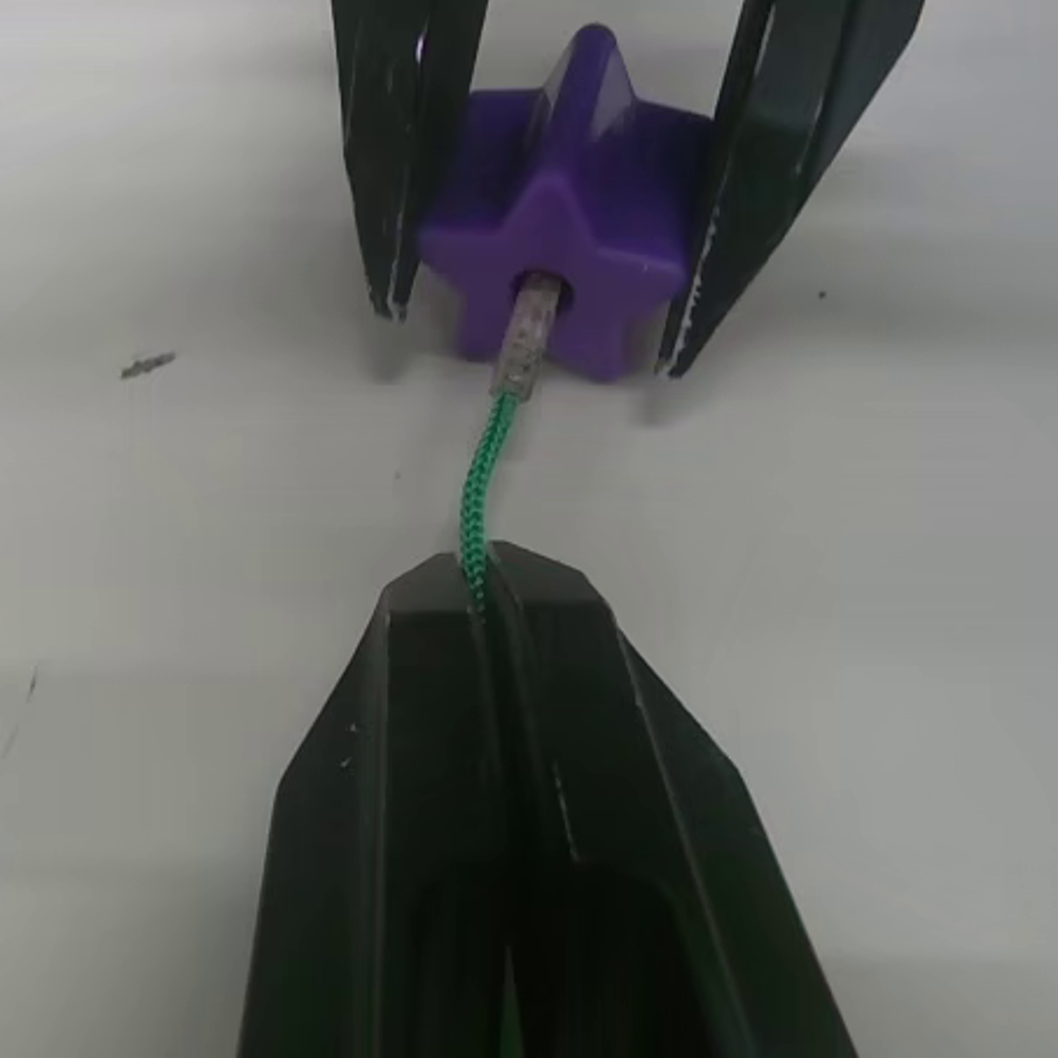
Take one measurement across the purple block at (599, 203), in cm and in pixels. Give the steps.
Actual size ≈ 3.1 cm
Endpoints: (446, 176), (694, 220)
Size in the image = √((694 − 446)² + (220 − 176)²) = 252 px
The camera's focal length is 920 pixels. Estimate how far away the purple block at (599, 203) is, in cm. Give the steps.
Depth = focal length × actual size / size in the image = 920 × 3.1 / 252 = 11.3 cm
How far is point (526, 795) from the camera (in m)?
0.064
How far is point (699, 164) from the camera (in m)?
0.111
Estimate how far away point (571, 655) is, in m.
0.071
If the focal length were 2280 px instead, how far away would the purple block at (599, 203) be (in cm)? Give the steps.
Depth = focal length × actual size / size in the image = 2280 × 3.1 / 252 = 28.0 cm
